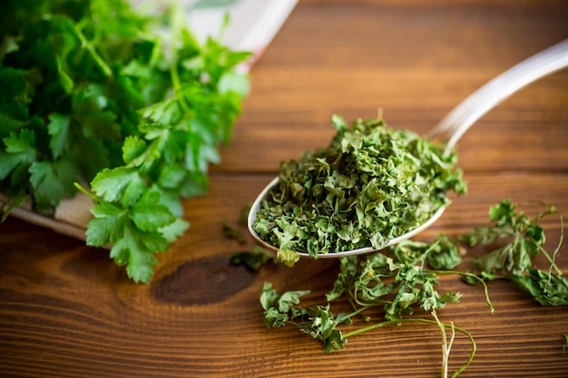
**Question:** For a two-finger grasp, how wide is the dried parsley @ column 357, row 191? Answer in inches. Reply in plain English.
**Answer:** The dried parsley @ column 357, row 191 is approximately 1.6 inches in width.

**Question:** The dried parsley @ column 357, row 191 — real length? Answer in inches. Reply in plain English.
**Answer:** In the real world, the longest dimension of the dried parsley @ column 357, row 191 is about 2.4 inches.

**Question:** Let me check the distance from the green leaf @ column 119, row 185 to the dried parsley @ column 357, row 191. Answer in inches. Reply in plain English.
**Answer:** As the crow flies, the green leaf @ column 119, row 185 to the dried parsley @ column 357, row 191 is 2.8 inches.

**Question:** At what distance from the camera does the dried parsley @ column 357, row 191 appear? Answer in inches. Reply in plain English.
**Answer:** The dried parsley @ column 357, row 191 has a depth from the camera of 9.8 inches.

